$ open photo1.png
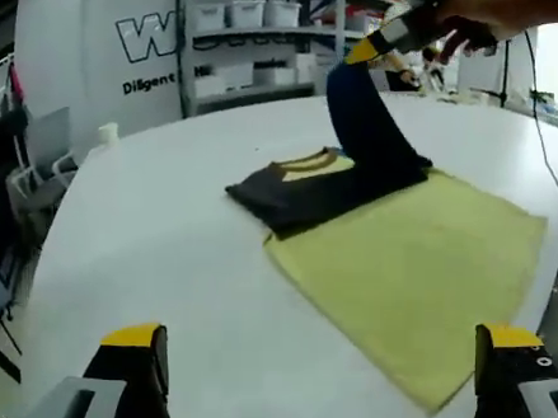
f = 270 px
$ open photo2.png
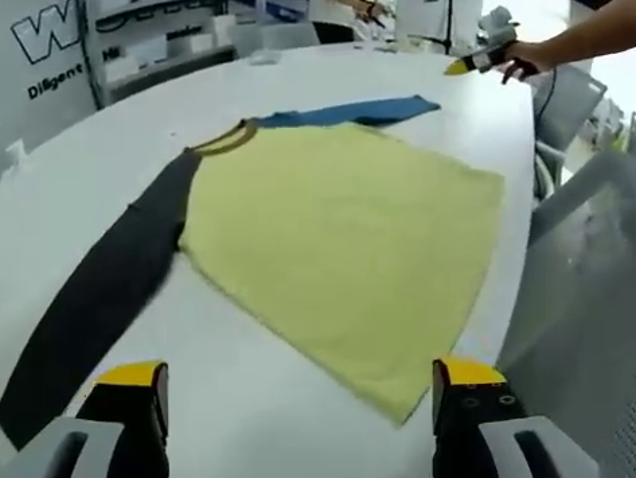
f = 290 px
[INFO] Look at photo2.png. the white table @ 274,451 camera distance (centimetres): 14.6
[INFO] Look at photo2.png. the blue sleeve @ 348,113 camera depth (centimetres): 52.0
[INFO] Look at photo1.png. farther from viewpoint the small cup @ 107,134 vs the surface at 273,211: small cup @ 107,134
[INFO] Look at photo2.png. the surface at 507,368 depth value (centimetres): 18.1
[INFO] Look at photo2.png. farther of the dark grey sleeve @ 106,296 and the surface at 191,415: dark grey sleeve @ 106,296
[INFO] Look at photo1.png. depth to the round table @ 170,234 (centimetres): 34.0
